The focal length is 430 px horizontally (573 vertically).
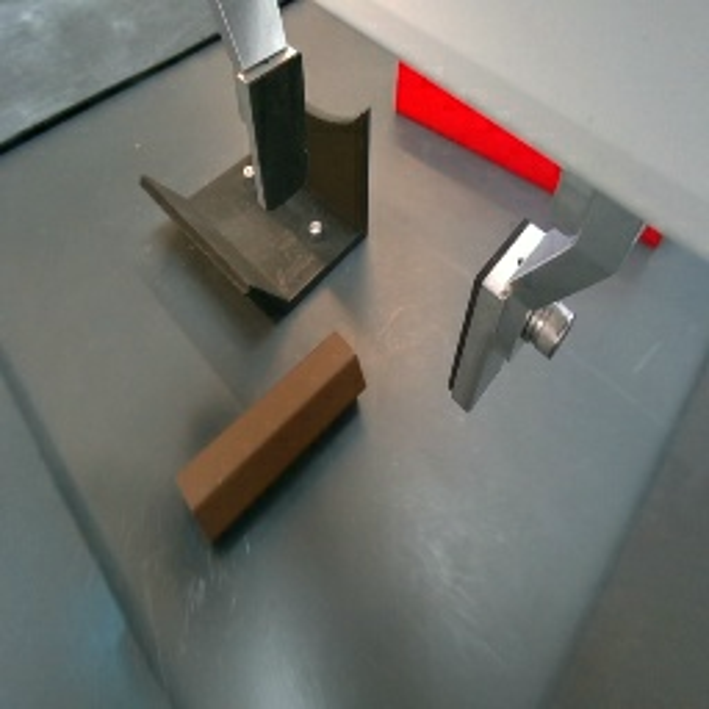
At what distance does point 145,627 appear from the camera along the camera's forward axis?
197mm

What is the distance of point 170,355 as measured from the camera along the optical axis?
26.9cm

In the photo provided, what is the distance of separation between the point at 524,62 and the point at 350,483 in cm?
18.4

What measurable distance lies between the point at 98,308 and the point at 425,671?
259 mm

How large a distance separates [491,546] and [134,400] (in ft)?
0.680

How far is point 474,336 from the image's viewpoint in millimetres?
119

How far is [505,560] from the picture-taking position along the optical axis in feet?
0.679

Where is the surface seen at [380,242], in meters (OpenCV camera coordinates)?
(0.025, -0.061, 0.314)

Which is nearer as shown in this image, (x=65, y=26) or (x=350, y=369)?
(x=350, y=369)

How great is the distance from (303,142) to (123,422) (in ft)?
0.538

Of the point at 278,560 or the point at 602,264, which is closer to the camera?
the point at 602,264

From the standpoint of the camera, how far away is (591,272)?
91 millimetres

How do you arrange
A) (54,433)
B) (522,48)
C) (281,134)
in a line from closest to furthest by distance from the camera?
(522,48)
(281,134)
(54,433)

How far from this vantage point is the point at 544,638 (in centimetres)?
19.1

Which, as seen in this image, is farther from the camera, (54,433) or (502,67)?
(54,433)

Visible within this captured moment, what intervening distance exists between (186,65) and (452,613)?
0.456 m

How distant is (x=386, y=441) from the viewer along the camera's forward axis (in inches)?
9.38

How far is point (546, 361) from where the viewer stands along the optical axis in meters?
0.261

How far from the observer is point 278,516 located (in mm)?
220

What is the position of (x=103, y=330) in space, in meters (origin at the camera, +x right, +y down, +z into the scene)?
(-0.158, -0.011, 0.279)

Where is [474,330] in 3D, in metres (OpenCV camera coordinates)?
(0.035, -0.005, 0.118)

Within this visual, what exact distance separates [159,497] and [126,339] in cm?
9.2

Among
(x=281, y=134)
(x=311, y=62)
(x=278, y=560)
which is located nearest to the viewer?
(x=281, y=134)
